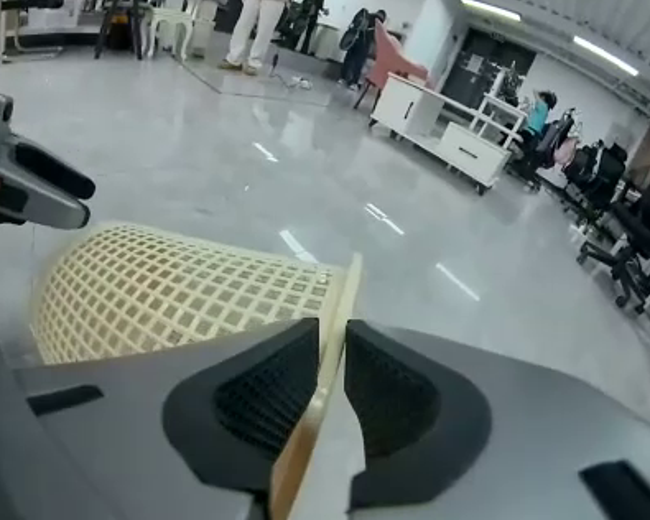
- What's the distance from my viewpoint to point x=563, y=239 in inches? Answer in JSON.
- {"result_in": 58}
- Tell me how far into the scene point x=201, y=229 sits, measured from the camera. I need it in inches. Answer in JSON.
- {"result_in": 19}
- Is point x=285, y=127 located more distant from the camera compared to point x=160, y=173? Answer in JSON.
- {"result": true}
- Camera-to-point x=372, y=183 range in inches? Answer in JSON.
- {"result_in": 37}
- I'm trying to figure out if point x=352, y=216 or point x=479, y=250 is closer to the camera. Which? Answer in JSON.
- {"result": "point x=352, y=216"}
